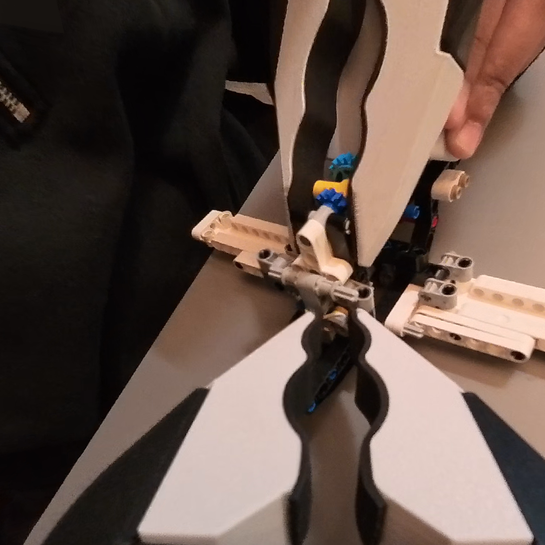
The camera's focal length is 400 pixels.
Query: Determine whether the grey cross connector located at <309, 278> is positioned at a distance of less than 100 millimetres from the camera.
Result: no
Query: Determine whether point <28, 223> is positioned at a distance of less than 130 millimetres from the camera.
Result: no
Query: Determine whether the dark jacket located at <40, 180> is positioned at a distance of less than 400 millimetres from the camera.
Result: yes
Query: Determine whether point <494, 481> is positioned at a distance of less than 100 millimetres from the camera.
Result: yes
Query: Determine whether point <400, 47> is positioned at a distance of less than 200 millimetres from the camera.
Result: yes
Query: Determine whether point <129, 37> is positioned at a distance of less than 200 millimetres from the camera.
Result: no
